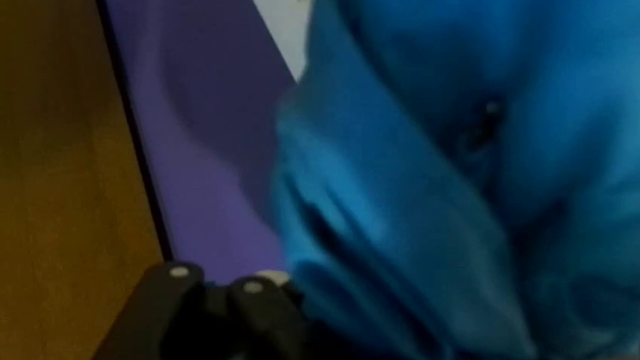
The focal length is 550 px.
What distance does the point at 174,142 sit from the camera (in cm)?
60.5

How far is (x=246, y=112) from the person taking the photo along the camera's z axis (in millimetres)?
446

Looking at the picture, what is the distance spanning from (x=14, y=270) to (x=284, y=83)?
329 millimetres

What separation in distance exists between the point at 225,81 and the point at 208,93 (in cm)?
4.2

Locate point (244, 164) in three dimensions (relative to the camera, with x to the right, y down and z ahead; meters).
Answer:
(-0.062, -0.012, 0.450)

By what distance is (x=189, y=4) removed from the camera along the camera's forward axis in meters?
0.557

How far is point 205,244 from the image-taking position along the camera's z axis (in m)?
0.527

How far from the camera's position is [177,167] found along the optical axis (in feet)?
1.957

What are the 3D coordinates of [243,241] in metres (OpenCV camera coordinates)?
(-0.064, 0.051, 0.454)

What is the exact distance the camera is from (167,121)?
2.047 feet

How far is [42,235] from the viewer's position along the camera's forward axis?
1.783ft

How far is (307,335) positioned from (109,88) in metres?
0.704

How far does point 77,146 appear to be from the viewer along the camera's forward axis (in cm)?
64.2

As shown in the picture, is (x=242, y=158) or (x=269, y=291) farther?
(x=242, y=158)

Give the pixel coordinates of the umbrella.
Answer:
(446,167)

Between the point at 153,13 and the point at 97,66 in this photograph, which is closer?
the point at 153,13

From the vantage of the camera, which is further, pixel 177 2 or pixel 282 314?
pixel 177 2

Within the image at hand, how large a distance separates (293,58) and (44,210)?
0.368 m
